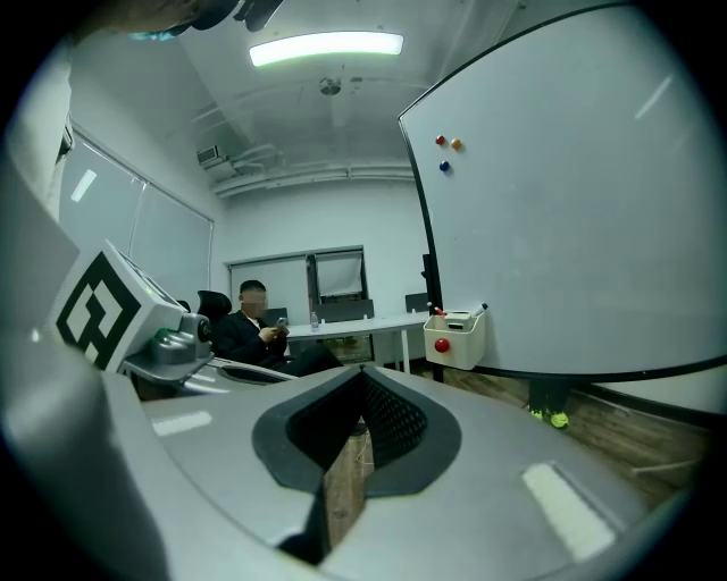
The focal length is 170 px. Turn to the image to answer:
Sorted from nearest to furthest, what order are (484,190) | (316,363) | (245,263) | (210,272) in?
(484,190) < (316,363) < (210,272) < (245,263)

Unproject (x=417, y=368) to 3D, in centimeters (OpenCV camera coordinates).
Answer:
(71.3, 112.2, 215.8)

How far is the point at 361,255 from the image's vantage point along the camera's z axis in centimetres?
252.3

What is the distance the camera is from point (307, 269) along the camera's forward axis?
2.413 metres

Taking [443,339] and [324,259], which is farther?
[324,259]

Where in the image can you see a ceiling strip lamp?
(325,47)

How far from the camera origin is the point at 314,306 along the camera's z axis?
220.9 cm

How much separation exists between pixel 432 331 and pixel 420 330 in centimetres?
215.1

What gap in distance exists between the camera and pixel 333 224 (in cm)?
234.0

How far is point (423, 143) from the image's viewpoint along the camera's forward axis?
43.8 centimetres

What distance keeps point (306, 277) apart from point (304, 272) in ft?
0.227

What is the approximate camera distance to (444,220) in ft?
1.395

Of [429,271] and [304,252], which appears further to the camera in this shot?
[304,252]

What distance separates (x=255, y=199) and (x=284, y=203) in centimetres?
54.0

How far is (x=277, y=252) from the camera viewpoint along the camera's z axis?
2260 millimetres

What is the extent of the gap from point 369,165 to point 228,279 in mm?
2673

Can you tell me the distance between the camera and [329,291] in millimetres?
2537

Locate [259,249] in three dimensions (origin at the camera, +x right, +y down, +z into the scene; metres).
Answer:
(-1.540, -0.545, 2.236)
